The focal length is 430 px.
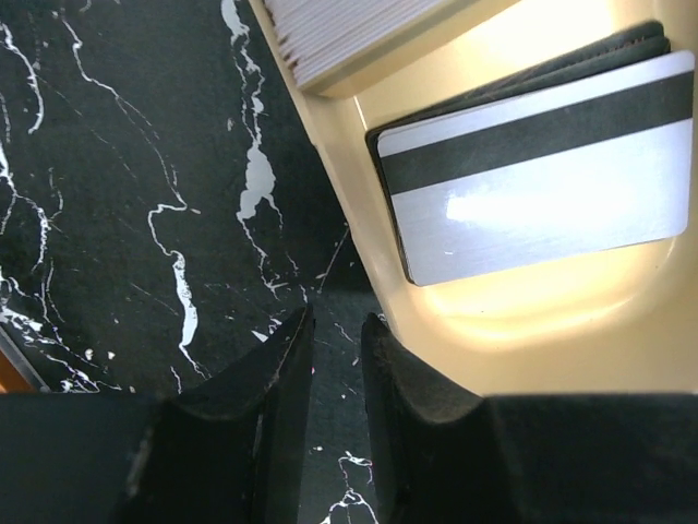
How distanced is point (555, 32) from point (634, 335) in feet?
0.328

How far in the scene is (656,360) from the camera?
134 mm

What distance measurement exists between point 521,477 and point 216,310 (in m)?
0.168

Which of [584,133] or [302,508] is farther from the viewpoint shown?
[302,508]

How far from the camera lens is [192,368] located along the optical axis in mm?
202

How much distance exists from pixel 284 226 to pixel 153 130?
0.057 metres

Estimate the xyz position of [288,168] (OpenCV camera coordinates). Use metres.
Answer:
(-0.019, -0.034, 0.151)

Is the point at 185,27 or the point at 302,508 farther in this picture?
the point at 302,508

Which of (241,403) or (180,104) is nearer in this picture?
(241,403)

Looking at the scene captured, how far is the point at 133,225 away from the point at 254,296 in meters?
0.056

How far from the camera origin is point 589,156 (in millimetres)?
124

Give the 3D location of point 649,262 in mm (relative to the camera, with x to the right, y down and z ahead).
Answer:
(104, -1, 142)

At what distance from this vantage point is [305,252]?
166 mm

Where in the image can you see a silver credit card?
[545, 206]

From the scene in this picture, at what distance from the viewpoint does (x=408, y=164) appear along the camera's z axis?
13.5 cm

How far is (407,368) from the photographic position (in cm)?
9.3

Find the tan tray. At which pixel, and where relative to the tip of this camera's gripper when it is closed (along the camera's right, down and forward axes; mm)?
[525, 328], offset (71, 5, 11)

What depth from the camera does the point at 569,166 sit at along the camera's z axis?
0.127 meters

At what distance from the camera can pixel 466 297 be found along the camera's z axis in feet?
0.523
